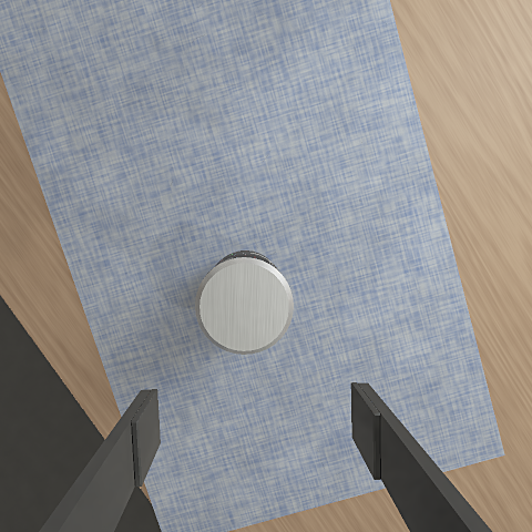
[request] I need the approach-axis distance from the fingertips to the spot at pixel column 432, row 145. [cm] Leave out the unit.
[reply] 24.2
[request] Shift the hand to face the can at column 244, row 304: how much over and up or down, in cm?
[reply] left 0.5, up 1.7
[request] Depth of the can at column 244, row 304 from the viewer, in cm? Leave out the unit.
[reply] 26.6
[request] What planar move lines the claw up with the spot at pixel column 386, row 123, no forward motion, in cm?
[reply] right 13.5, up 18.0
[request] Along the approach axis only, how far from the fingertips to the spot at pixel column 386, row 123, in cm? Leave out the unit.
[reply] 24.0
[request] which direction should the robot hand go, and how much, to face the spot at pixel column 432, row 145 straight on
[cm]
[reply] right 18.3, up 15.8
